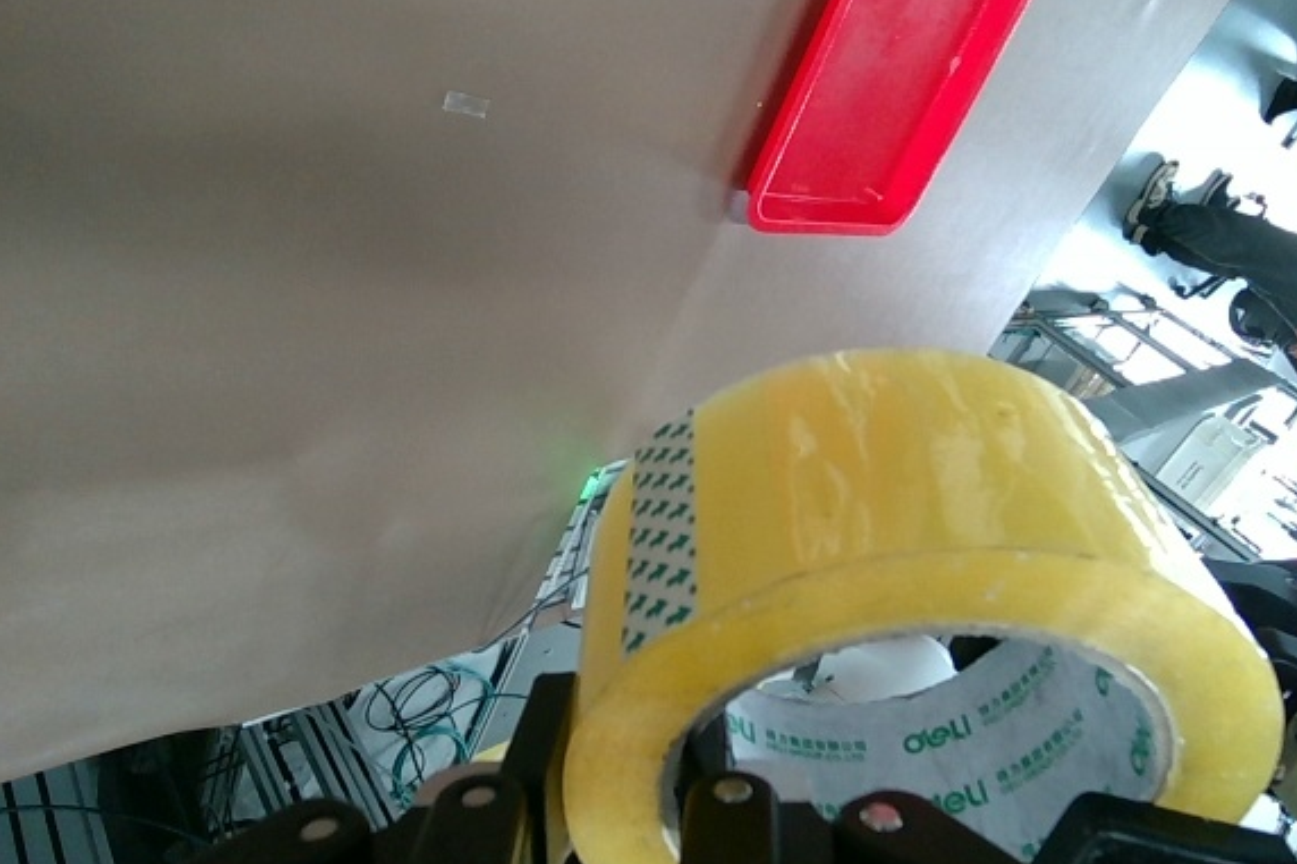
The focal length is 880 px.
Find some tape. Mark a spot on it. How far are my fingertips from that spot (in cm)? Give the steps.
Where the fingertips would meet: at (630, 722), depth ≈ 16.4 cm
Tape: at (867, 495), depth ≈ 12.0 cm
Ahead = object depth − fingertip depth = 12.0 − 16.4 = -4.4 cm
Right of the fingertips ≈ 3.5 cm
Down from the fingertips ≈ -4.8 cm
Distance = √(ahead² + right² + down²) = √((-4.4)² + 3.5² + (-4.8)²) = 7.4 cm
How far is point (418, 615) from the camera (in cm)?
90.4
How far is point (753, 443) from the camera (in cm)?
13.8
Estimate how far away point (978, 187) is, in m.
1.084
